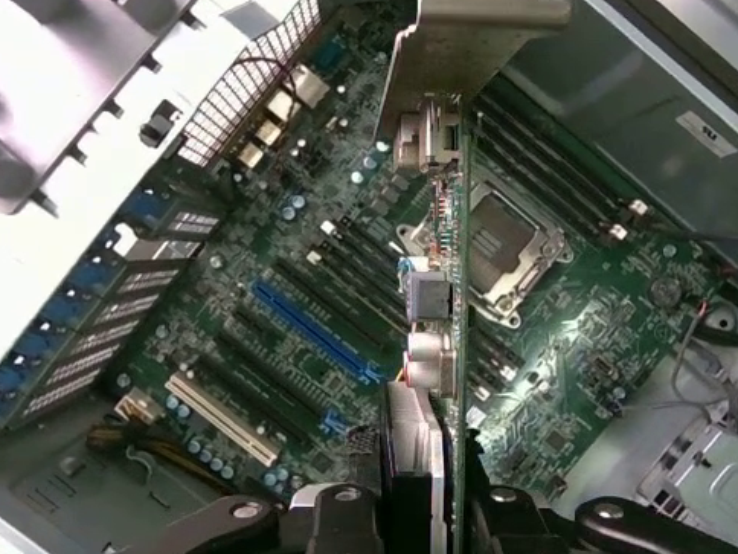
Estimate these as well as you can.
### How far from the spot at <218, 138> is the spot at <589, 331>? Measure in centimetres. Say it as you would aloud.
twenty-six centimetres

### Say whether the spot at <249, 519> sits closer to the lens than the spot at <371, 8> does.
yes

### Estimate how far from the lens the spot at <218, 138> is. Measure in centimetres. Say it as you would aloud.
thirty-four centimetres

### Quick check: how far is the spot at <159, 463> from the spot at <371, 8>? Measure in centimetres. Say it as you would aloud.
thirty-two centimetres

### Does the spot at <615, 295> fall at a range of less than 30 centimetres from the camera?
no

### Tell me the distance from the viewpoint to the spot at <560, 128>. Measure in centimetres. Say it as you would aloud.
thirty-nine centimetres

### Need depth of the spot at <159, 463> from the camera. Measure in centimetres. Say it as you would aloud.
thirty-eight centimetres

